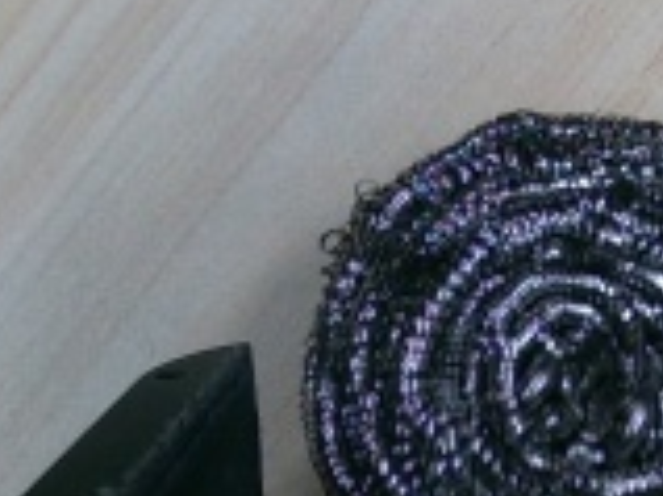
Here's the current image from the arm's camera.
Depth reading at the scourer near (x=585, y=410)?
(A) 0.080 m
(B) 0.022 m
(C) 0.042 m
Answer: A
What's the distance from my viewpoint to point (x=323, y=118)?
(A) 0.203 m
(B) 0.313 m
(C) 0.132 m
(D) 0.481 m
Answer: C
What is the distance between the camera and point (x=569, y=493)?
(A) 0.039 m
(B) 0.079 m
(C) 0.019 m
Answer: B
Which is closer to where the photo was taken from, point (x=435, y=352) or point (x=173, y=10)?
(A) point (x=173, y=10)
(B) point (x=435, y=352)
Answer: B
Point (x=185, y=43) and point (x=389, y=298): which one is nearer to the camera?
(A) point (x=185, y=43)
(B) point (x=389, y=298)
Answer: B
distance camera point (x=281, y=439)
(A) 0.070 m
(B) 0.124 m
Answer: B
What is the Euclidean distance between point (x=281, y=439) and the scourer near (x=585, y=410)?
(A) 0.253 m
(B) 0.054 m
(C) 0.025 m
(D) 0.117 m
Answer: B
